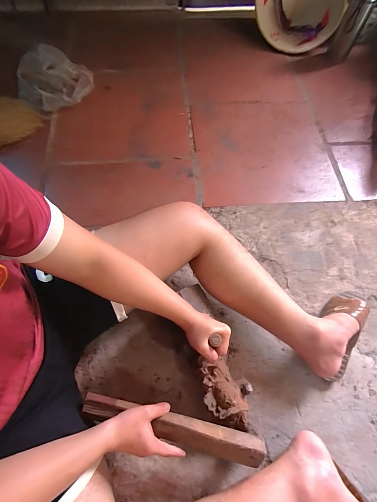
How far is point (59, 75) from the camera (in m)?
0.865
